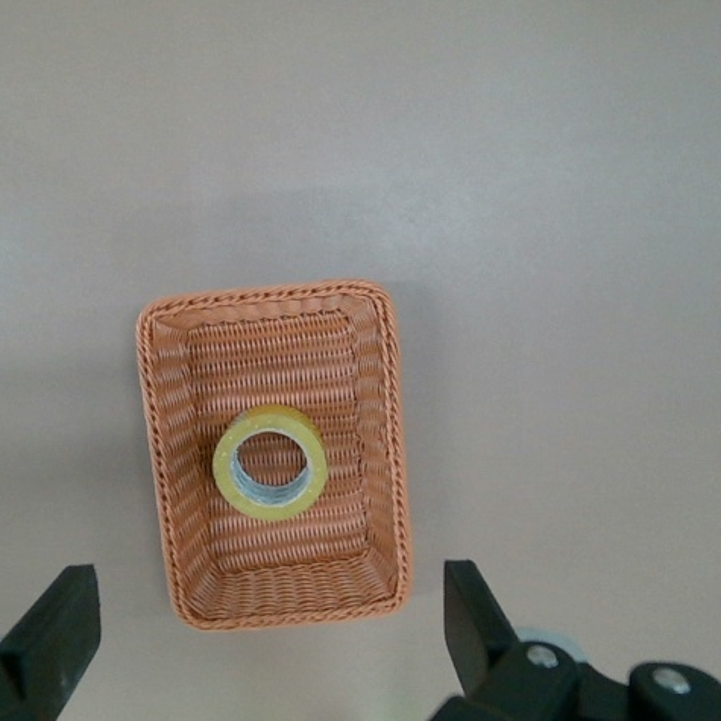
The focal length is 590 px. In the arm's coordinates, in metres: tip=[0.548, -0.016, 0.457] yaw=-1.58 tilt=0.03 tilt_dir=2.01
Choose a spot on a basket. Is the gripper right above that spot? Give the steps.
Basket: pixel (311, 348)
Going straight down, the gripper lands at: (308, 360)
Gap right in the image ≈ 0.004 m
Gap up in the image ≈ 0.012 m
Image right, in the arm's axes = (cos(yaw), sin(yaw)) = (cos(-1.58), sin(-1.58)) = (-0.009, -1.000)
Image up, in the arm's axes = (-sin(yaw), cos(yaw)) = (1.000, -0.009)
Move = gap right * image right + gap up * image up = 0.004 * (-0.009, -1.000) + 0.012 * (1.000, -0.009) = (0.012, -0.004) m
Goal = tip + move = (0.548, -0.016) + (0.012, -0.004) = (0.560, -0.020) m
Length of the move = sqrt(0.012^2 + (-0.004)^2) = 0.013 m
Lined up (within 0.02 m)? 0.013 < 0.02, so yes
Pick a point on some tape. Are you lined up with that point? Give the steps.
Tape: pixel (264, 501)
Going straight down, the gripper lands at: (308, 360)
Gap right in the image ≈ -0.046 m
Gap up in the image ≈ -0.140 m
Image right, in the arm's axes = (cos(yaw), sin(yaw)) = (cos(-1.58), sin(-1.58)) = (-0.009, -1.000)
Image up, in the arm's axes = (-sin(yaw), cos(yaw)) = (1.000, -0.009)
Move = gap right * image right + gap up * image up = -0.046 * (-0.009, -1.000) + (-0.140) * (1.000, -0.009) = (-0.140, 0.047) m
Goal = tip + move = (0.548, -0.016) + (-0.140, 0.047) = (0.408, 0.031) m
Length of the move = sqrt((-0.140)^2 + 0.047^2) = 0.148 m
Lined up (within 0.02 m)? 0.148 >= 0.02, so no
